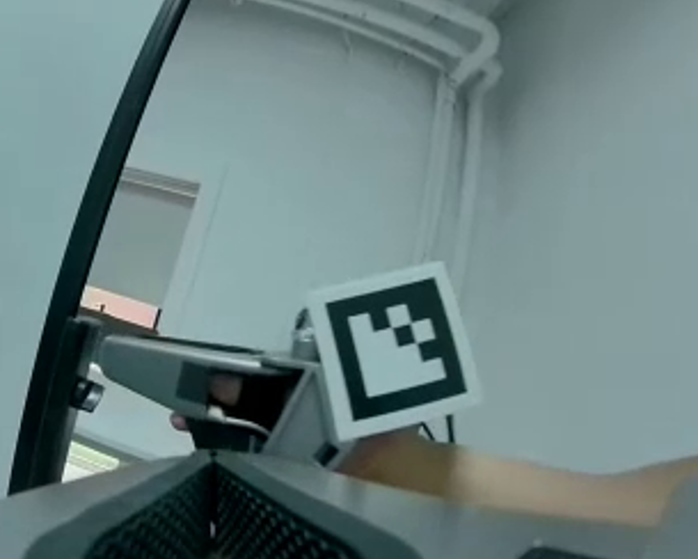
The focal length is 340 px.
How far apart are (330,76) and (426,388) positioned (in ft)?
6.437

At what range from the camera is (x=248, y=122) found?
160.2 centimetres

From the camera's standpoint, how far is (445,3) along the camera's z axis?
1511 millimetres

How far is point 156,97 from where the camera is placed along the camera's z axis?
1474mm

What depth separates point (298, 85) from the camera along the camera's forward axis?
170.1 cm

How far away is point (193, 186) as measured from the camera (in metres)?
1.521

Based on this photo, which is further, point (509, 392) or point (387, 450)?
point (509, 392)

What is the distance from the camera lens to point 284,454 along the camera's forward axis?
143 millimetres

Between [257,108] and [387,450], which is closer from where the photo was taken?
[387,450]

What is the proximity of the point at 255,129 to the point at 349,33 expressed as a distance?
0.852 m

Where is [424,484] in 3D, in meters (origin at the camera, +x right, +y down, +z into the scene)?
(0.045, 0.104, 0.175)

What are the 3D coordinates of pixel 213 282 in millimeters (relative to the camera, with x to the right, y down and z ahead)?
(-597, 16, 1478)

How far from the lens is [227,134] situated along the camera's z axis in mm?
1566

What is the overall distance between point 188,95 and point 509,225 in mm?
1756

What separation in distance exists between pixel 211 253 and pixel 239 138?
59.9 centimetres

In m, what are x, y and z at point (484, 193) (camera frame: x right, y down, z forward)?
(0.732, -0.444, 1.924)

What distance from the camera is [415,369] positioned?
0.518 feet

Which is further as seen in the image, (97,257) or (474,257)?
(474,257)

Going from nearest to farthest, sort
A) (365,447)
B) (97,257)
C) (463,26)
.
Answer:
(365,447) < (97,257) < (463,26)

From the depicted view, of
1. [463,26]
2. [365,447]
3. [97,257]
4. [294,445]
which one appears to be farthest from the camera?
[463,26]

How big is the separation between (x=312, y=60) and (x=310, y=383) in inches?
79.25

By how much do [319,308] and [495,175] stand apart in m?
2.066

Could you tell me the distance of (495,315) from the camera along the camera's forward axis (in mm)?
1767
